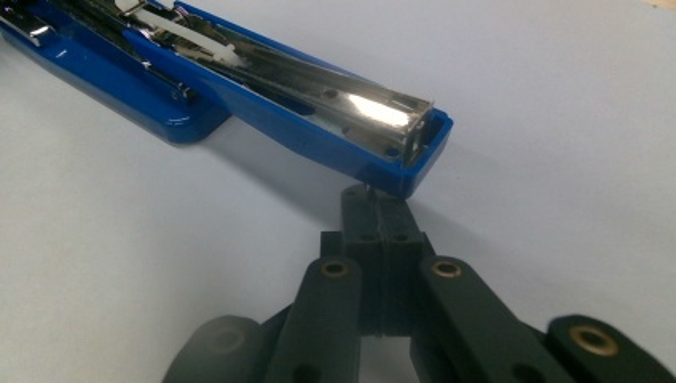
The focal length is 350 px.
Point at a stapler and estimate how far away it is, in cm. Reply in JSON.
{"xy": [182, 69], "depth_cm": 11.2}
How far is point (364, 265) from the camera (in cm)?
7.5
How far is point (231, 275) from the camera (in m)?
0.106
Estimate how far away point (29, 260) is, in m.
0.109
